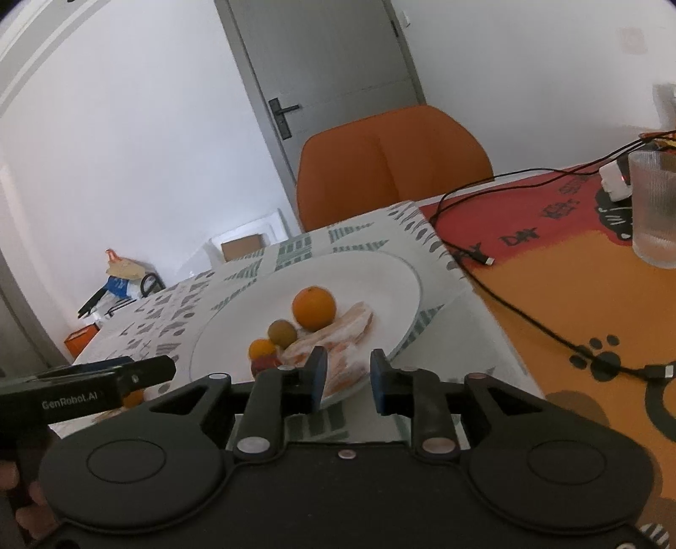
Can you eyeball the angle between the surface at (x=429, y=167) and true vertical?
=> approx. 22°
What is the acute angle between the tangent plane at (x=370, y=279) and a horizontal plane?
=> approx. 32°
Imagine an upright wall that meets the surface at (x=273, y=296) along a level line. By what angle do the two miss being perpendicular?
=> approx. 36°
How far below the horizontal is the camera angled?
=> approx. 27°
